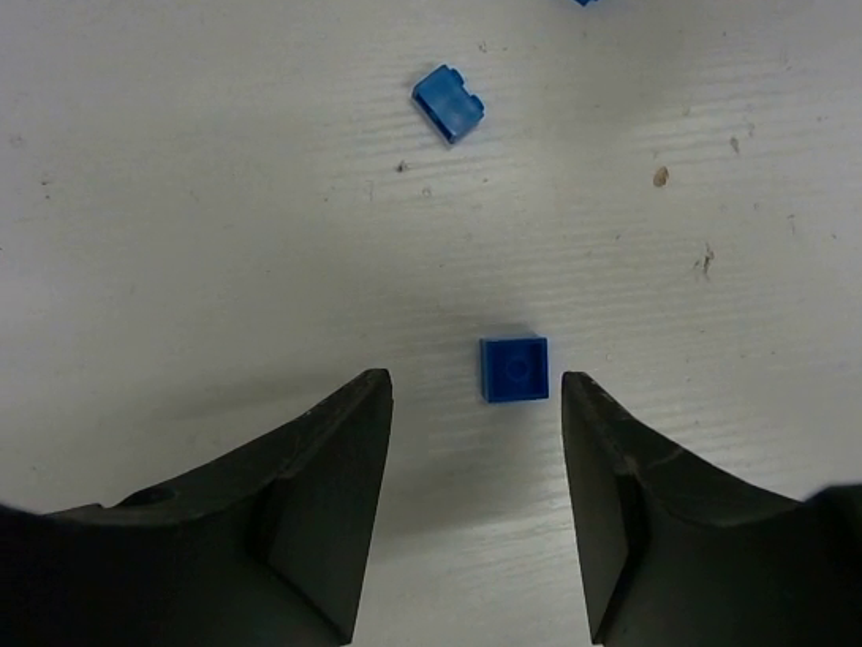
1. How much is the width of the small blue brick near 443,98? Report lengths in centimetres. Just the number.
1.1
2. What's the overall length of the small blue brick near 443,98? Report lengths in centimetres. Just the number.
1.6
